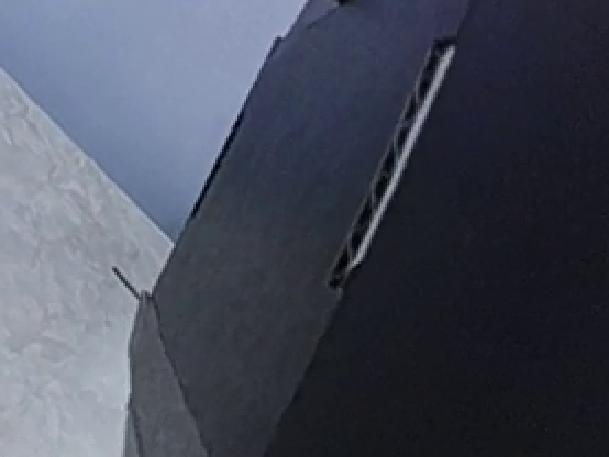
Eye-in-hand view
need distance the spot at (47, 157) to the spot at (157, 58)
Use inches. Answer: About 5.9 in apart.
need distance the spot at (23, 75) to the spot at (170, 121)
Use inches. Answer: About 5.3 in apart.
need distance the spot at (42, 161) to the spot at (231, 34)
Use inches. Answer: About 8.0 in apart.
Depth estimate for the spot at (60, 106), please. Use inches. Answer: 25.1 in, roughly.
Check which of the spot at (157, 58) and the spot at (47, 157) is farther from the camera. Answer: The spot at (157, 58) lies farther out.
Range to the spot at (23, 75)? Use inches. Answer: 24.6 in from the camera.
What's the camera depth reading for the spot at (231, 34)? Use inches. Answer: 24.7 in.
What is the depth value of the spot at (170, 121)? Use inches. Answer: 25.6 in.
